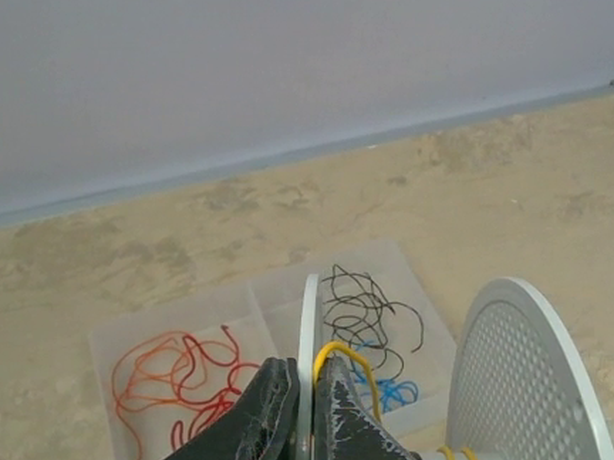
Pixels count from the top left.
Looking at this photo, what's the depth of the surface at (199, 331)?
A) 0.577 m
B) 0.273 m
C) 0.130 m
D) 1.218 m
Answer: A) 0.577 m
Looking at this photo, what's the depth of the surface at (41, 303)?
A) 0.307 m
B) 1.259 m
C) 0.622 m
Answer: C) 0.622 m
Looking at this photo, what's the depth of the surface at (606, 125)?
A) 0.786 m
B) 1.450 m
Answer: A) 0.786 m
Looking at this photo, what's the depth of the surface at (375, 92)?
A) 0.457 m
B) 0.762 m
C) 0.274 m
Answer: B) 0.762 m
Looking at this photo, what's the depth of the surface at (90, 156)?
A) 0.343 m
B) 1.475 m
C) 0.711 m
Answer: C) 0.711 m
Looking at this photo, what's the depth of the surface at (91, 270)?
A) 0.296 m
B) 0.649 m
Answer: B) 0.649 m
